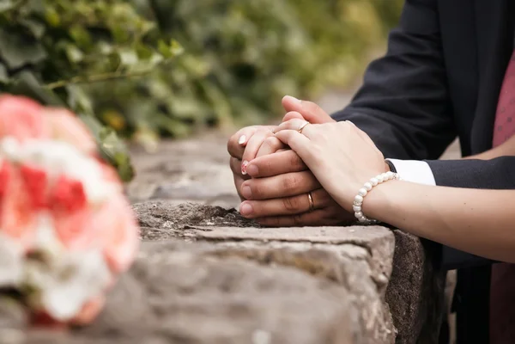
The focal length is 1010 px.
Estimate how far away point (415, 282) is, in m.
1.026
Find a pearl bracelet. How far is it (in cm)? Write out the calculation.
Location: (366, 191)
Opposite edges: (356, 218), (388, 171)
Span in the image = √((388 - 356)² + (218 - 171)²) = 57 px
True span ≈ 5.5 cm
Distance = focal length × true span / span in the image = 1010 × 5.5 / 57 = 97.5 cm
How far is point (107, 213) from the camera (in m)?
0.702
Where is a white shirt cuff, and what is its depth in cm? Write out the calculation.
Location: (414, 171)
Opposite edges: (386, 159), (435, 181)
Span in the image = √((435 - 386)² + (181 - 159)²) = 54 px
True span ≈ 5.7 cm
Distance = focal length × true span / span in the image = 1010 × 5.7 / 54 = 106.6 cm
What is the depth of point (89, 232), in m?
0.691
